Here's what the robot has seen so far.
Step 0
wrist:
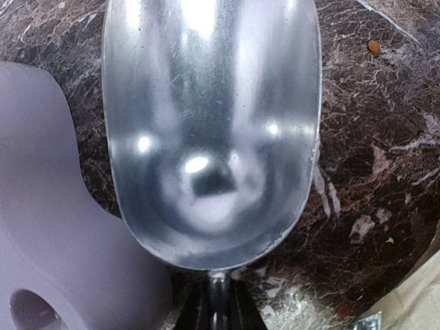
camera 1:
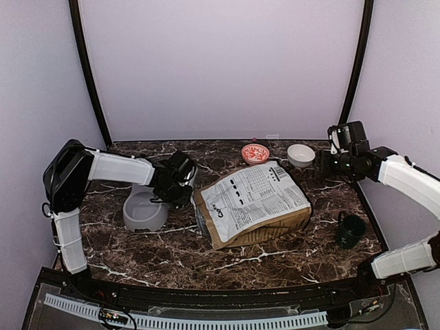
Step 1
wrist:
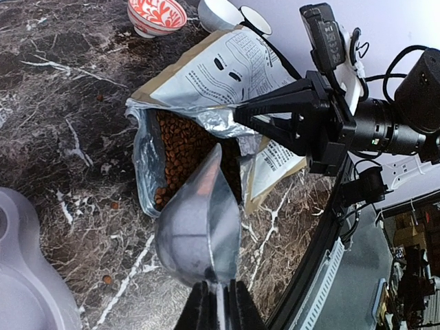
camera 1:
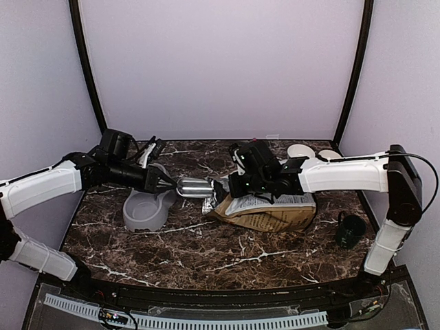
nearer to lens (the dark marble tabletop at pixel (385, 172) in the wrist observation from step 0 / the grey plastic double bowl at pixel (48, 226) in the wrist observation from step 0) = the grey plastic double bowl
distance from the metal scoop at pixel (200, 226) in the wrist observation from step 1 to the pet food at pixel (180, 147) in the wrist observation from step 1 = 230 millimetres
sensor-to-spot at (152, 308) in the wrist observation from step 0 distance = 90 millimetres
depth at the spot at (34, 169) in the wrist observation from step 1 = 213 millimetres
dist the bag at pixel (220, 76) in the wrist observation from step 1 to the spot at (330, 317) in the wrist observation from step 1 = 527 millimetres
